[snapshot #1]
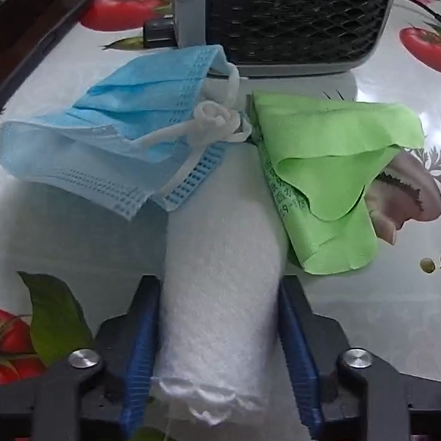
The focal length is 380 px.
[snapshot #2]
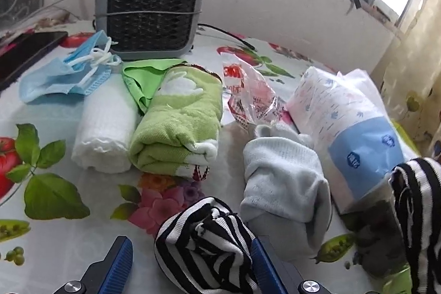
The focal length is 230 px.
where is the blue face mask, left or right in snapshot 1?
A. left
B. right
A.
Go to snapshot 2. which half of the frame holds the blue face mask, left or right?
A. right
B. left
B.
